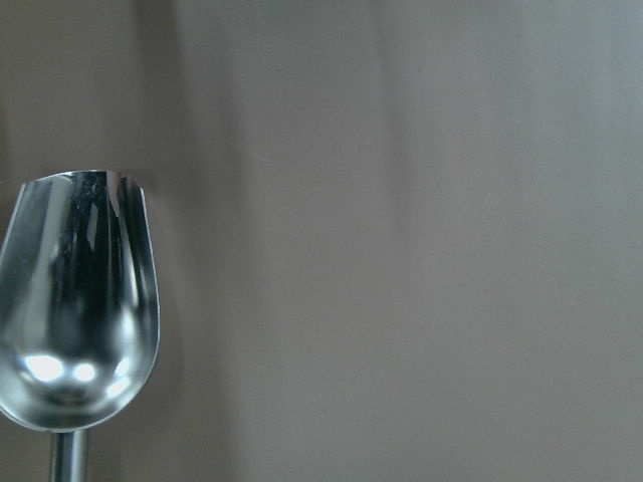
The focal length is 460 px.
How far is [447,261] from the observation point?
11.75 inches

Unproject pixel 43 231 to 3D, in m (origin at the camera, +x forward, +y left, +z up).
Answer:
(0.261, 0.157, 0.005)

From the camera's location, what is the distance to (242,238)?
0.956 ft

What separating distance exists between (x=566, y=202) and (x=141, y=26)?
290 millimetres

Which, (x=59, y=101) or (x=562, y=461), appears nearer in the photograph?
(x=59, y=101)

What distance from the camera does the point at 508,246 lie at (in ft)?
0.985

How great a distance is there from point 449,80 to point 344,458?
251 mm

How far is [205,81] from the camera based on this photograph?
288 mm

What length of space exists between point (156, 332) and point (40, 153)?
0.432 ft

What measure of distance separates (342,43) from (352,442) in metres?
0.254

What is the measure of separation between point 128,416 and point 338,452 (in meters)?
0.135

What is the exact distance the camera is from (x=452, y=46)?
0.295m

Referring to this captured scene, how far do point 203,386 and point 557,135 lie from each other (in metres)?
0.277

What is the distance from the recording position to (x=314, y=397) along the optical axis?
296 millimetres

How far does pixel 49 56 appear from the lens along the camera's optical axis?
28.2cm

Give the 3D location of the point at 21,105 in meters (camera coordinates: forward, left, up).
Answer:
(0.282, 0.183, 0.081)

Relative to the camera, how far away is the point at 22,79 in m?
0.281

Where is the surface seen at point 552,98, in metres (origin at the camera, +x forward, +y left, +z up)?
(0.299, -0.148, 0.091)

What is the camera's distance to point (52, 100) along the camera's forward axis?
283 millimetres
